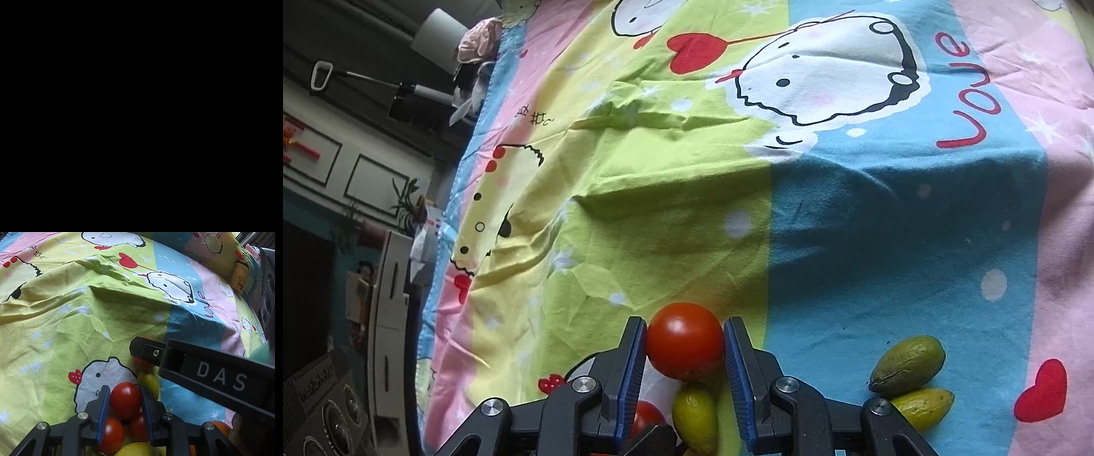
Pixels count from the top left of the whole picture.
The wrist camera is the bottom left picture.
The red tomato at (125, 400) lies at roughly 102 mm from the camera.
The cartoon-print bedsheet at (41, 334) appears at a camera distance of 111 mm.
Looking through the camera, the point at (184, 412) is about 141 mm away.
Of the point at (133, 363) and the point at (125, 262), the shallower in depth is the point at (133, 363).
